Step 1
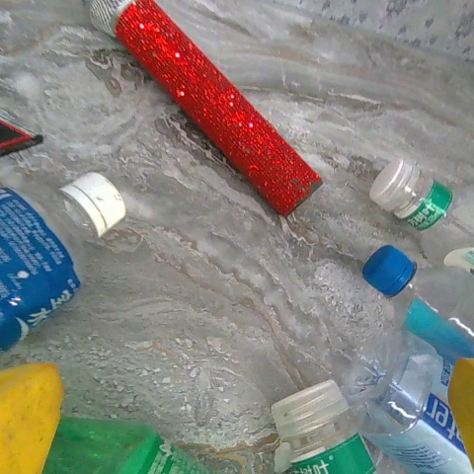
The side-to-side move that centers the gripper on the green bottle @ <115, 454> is 0.054 m left.
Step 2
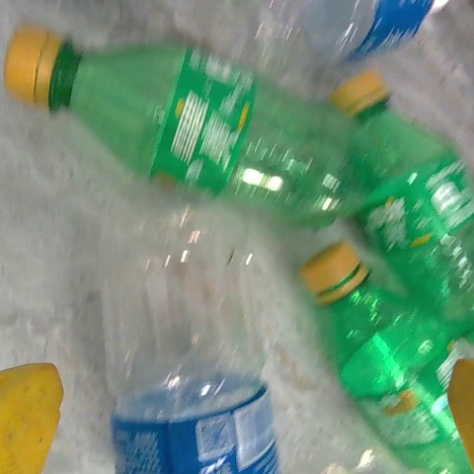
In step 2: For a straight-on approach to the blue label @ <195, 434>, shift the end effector 0.019 m left and 0.041 m down.
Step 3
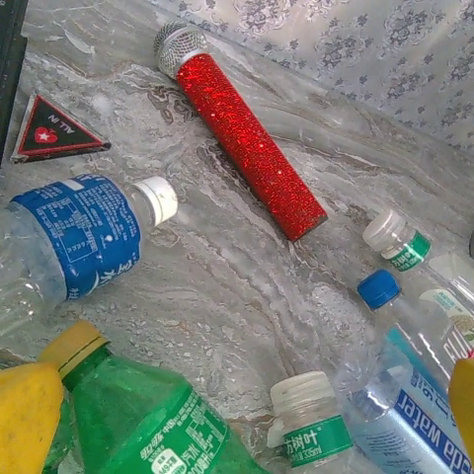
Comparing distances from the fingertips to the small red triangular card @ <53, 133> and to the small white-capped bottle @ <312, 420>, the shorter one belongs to the small white-capped bottle.
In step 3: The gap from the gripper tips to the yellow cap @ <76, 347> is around 0.126 m.
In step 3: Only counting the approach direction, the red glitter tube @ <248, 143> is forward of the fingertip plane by 0.265 m.
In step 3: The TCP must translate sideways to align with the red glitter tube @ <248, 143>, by 0.004 m left.
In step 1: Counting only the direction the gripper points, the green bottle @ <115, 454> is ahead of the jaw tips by 0.030 m.
